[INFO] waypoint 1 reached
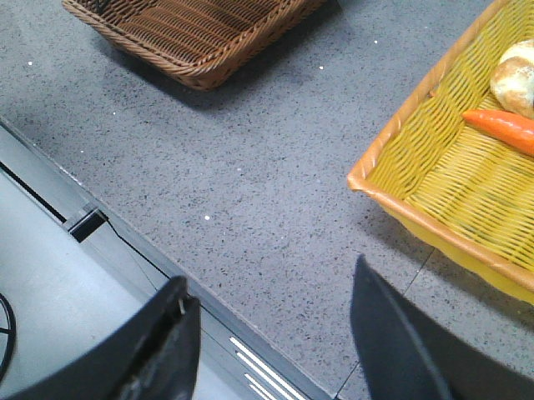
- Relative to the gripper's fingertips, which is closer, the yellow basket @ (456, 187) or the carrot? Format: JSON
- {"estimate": "yellow basket"}
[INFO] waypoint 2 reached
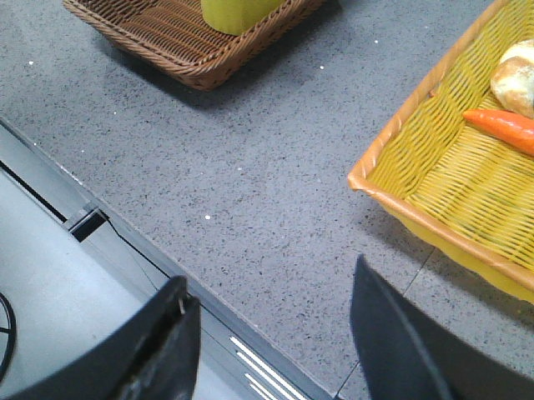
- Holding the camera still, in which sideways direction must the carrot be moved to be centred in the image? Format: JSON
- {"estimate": "left"}
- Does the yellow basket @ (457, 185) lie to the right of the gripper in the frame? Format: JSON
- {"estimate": true}
